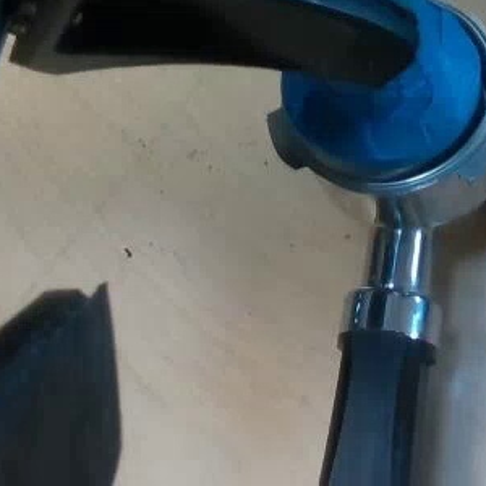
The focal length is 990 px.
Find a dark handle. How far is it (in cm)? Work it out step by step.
Location: (381, 384)
Edges: (334, 405), (416, 417)
Apparent span = sqrt((416 - 334)**2 + (417 - 405)**2) = 83 px
True span ~ 2.0 cm
Distance = focal length * true span / apparent span = 990 * 2.0 / 83 = 23.9 cm
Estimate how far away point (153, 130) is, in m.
0.350
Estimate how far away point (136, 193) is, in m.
0.336
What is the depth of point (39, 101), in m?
0.369
